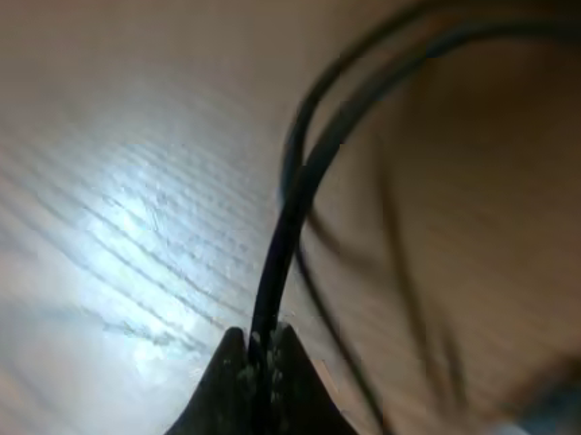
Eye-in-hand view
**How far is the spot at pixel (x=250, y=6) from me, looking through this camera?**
About 13.9 centimetres

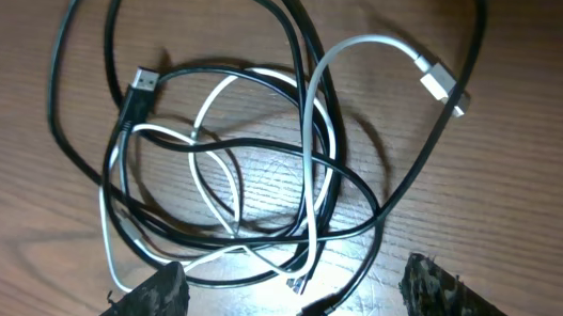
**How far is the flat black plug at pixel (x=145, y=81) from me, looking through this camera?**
About 20.0 centimetres

